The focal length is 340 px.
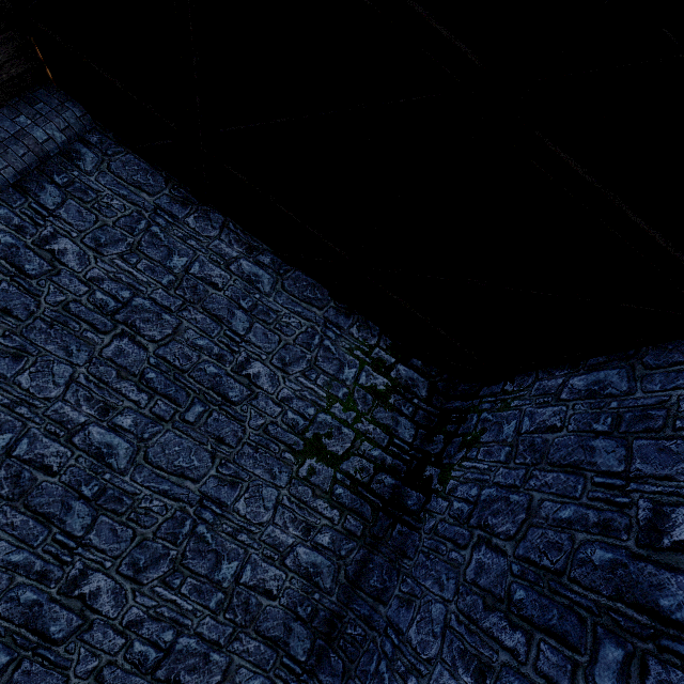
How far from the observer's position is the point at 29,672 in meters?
4.06

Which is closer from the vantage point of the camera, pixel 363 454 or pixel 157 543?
pixel 157 543

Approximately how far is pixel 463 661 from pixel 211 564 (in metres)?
3.43

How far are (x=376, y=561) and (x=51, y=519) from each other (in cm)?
453

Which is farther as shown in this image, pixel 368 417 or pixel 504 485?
pixel 368 417

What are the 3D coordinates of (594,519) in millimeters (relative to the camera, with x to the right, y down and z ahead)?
(2273, 1601, 3076)

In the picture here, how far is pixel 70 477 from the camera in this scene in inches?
183

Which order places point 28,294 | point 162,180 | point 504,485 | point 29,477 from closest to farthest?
point 504,485 → point 29,477 → point 28,294 → point 162,180

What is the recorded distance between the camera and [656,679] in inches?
85.6

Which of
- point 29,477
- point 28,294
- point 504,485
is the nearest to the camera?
point 504,485

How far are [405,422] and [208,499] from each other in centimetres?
349

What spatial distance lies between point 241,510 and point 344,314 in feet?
12.1

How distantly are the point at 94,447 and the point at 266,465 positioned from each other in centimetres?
241

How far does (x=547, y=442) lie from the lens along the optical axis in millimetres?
4051

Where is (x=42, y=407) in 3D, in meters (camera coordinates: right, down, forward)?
(-4.15, 0.91, 4.73)

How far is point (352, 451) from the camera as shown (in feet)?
19.4

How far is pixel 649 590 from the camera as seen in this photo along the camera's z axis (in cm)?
246

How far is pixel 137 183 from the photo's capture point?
19.4 feet

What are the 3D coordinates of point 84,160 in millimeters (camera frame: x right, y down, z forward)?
(-4316, -3042, 5742)

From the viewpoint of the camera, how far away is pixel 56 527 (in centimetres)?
446

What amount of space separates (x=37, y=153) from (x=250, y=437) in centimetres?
558

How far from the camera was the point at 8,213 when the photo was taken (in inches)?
205
